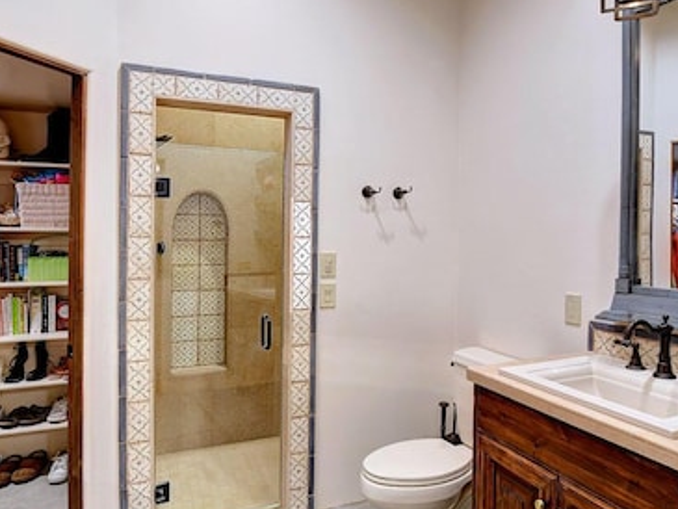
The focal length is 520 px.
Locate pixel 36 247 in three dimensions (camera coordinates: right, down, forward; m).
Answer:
(-1.83, -0.03, 3.27)

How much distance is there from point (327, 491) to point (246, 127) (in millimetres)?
1983

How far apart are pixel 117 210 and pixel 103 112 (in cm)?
40

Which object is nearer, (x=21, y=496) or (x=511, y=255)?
(x=511, y=255)

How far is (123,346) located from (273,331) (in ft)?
2.86

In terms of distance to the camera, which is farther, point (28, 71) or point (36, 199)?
point (36, 199)

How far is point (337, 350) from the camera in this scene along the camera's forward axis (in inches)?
103

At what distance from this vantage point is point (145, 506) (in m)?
2.28

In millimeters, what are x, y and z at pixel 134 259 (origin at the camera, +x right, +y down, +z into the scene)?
(-865, 24, 2266)

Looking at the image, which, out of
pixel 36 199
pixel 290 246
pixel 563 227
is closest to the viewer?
pixel 563 227

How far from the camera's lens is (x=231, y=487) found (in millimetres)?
2813

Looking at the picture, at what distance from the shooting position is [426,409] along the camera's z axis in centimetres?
283

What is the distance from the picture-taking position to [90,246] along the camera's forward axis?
7.12 feet

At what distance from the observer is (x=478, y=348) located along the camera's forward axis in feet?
8.57

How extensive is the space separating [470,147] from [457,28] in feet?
2.28

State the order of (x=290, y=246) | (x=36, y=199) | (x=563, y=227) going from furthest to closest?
(x=36, y=199)
(x=290, y=246)
(x=563, y=227)

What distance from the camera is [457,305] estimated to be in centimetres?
287

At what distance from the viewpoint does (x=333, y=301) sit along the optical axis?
2605 millimetres

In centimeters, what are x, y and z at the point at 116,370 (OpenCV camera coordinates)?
(-94, 50, 223)

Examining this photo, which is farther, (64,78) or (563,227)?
(64,78)

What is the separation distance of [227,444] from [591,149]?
2590 millimetres

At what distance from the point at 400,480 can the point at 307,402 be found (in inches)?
26.7

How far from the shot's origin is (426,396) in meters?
2.83
